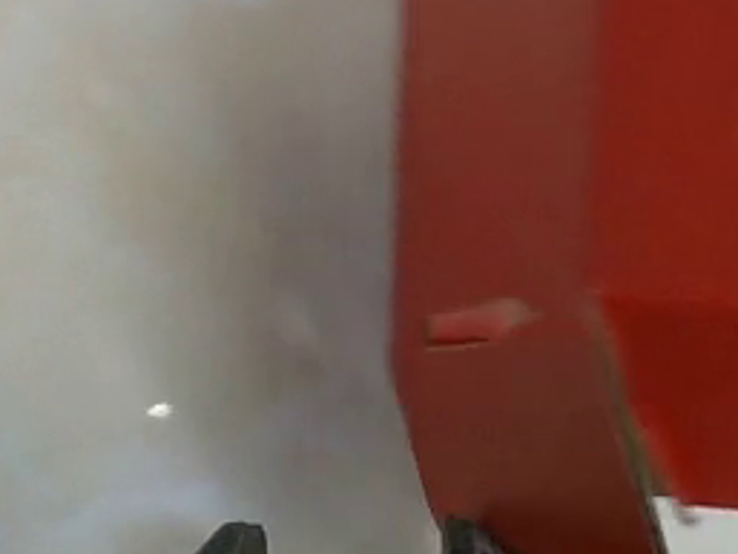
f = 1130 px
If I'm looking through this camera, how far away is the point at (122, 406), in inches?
6.4

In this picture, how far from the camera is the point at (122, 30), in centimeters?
16.8

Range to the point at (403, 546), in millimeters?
167

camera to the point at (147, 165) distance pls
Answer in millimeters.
167

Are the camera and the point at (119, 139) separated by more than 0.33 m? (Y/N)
N

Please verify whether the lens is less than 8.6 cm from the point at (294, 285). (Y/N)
N

